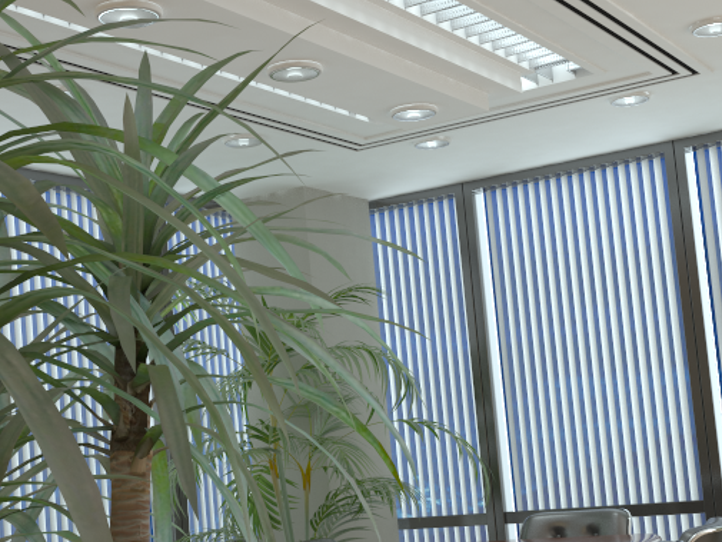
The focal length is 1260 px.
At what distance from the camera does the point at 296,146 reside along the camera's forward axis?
7.23m

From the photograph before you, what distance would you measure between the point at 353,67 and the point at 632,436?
12.7 feet

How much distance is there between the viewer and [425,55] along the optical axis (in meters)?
5.35

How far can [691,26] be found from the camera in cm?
556

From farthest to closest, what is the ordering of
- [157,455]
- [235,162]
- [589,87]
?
[235,162] > [589,87] > [157,455]

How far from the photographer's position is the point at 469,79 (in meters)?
5.77

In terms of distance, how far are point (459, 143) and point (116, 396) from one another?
6.34m

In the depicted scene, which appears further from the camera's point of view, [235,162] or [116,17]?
[235,162]

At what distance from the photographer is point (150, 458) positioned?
127 centimetres

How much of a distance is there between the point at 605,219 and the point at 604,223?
0.03 meters

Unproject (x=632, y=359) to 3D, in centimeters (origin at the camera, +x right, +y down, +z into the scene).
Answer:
(175, 57, 801)

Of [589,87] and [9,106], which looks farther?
[589,87]

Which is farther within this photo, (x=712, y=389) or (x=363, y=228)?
(x=363, y=228)

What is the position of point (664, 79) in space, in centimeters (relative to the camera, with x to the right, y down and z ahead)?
(154, -98, 636)

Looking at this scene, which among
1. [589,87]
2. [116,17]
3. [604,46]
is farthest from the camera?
[589,87]

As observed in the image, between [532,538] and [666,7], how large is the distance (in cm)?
301

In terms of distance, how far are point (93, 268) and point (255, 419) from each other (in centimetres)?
730

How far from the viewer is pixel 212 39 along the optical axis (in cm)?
468

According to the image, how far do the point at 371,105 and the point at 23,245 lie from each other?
4652 mm

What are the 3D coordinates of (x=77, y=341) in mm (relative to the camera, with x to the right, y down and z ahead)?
(-1660, 417, 7567)

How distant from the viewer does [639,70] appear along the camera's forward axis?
20.4 ft

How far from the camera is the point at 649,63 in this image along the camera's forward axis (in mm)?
6053

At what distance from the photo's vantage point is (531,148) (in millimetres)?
7763
